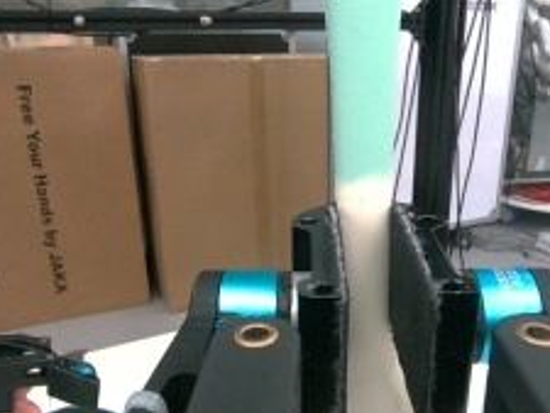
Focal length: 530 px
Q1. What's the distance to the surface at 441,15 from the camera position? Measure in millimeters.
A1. That's 1173 millimeters.

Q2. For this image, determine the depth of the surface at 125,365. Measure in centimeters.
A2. The depth is 58 centimeters.

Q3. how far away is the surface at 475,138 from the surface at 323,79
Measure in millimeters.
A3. Roughly 792 millimeters.

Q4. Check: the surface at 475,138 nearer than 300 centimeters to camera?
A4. yes

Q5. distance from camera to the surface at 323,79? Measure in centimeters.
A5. The depth is 205 centimeters.

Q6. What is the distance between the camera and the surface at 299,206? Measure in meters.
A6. Looks like 2.14 meters.

